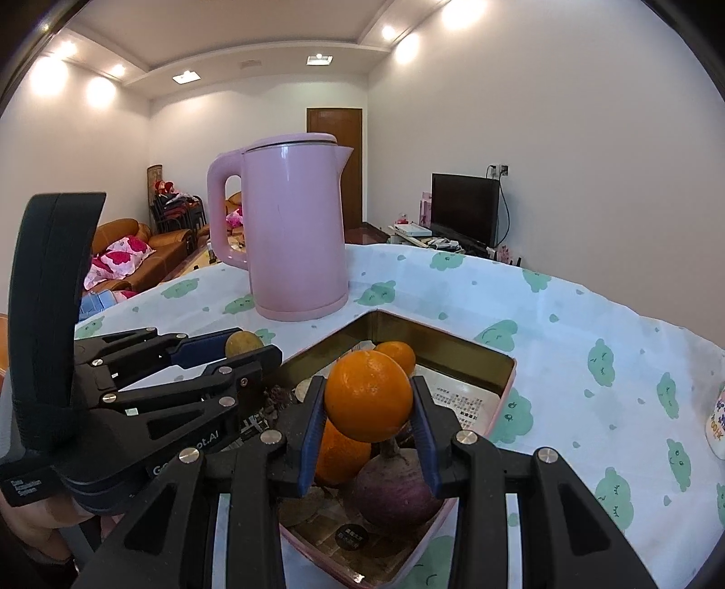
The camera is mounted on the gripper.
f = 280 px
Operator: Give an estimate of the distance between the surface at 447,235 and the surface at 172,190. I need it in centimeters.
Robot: About 365.9 cm.
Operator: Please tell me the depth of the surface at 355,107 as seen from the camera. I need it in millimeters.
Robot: About 3451 mm.
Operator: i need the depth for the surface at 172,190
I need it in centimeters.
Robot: About 294.5 cm.
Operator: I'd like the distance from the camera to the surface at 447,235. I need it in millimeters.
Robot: About 1992 mm.
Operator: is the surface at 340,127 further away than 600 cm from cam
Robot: Nope.
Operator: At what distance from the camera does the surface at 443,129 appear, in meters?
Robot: About 1.943 m.
